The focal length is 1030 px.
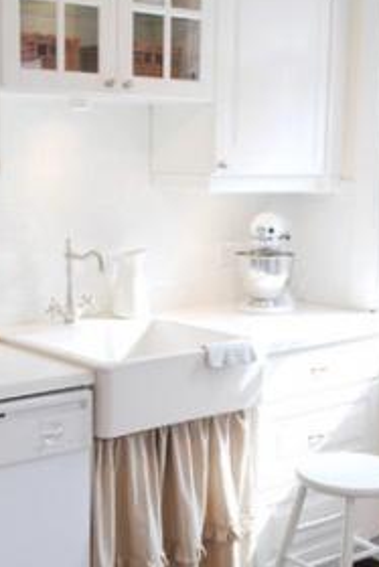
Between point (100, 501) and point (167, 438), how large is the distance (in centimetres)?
27

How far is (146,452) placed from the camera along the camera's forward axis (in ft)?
9.26

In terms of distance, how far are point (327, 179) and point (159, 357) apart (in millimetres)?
1238

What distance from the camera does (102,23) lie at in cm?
300

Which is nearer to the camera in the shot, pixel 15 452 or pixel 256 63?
pixel 15 452

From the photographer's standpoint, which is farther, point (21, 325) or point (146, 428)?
point (21, 325)

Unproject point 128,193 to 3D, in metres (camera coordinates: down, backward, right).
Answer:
(-0.30, -3.53, -0.20)

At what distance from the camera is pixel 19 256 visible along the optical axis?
128 inches

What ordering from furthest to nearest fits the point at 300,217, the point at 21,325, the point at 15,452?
the point at 300,217, the point at 21,325, the point at 15,452

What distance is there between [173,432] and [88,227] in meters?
0.86

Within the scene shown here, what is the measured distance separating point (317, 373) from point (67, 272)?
86 cm

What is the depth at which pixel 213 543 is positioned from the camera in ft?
9.99

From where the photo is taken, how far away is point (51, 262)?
3339 millimetres

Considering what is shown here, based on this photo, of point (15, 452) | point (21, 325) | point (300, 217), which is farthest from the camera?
point (300, 217)

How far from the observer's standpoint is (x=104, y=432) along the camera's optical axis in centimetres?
270

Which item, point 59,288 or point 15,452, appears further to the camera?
point 59,288

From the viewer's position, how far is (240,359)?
9.74ft

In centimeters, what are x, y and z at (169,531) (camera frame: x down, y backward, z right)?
(72, -295, -6)

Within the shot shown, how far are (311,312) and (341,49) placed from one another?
913 mm

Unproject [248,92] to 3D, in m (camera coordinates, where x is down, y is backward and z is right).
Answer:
(-0.61, -3.41, 0.19)

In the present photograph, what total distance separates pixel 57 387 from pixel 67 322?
70 centimetres

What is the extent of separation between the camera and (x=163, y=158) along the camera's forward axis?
3.54 m

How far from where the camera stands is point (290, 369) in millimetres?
3229
